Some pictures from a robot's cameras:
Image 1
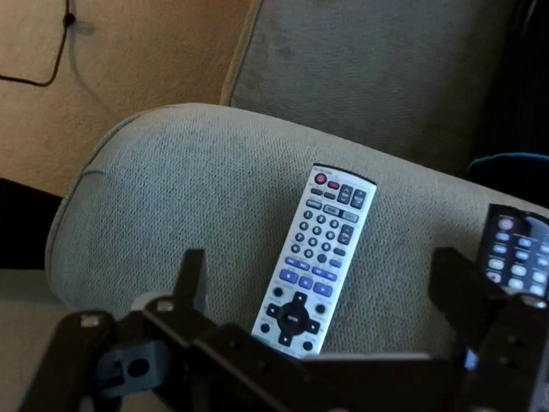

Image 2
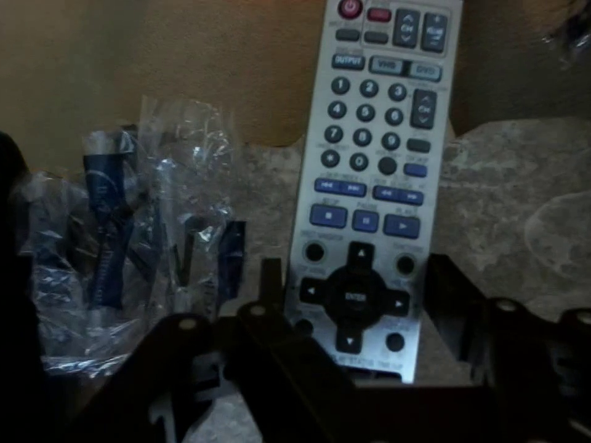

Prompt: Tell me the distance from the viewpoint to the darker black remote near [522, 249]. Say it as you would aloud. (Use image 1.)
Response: Thirty centimetres

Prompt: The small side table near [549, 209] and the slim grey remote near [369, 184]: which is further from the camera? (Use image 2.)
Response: The small side table

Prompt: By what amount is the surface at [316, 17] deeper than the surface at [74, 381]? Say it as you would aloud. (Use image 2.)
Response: Sixty-three centimetres

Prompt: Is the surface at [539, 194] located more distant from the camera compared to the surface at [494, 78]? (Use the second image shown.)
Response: No

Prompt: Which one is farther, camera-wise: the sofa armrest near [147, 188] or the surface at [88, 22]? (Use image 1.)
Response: The surface at [88, 22]

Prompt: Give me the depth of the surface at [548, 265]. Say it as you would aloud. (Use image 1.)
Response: Thirty centimetres

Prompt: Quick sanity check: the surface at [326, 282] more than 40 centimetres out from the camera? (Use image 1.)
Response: No

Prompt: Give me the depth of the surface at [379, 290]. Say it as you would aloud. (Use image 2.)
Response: Sixteen centimetres

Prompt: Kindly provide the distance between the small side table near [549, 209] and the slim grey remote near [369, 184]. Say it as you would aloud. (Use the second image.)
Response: Fifteen centimetres

